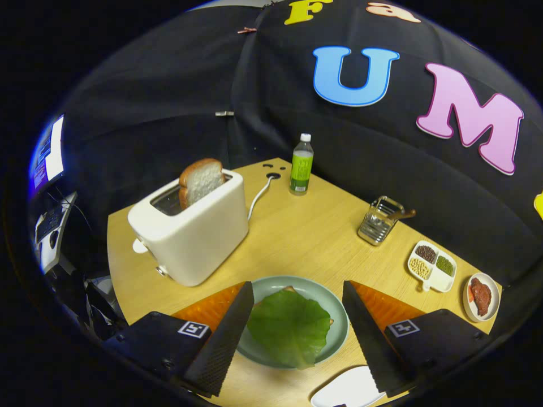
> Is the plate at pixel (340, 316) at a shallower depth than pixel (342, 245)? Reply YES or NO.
YES.
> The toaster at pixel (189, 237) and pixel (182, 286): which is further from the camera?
Pixel (182, 286) sits farther back.
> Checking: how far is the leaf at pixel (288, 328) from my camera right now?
Its depth is about 21.7 centimetres.
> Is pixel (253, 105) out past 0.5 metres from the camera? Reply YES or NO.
YES.
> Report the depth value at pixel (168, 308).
Somewhere near 25.0 centimetres.
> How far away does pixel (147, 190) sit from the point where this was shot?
I'd say 82.7 centimetres.
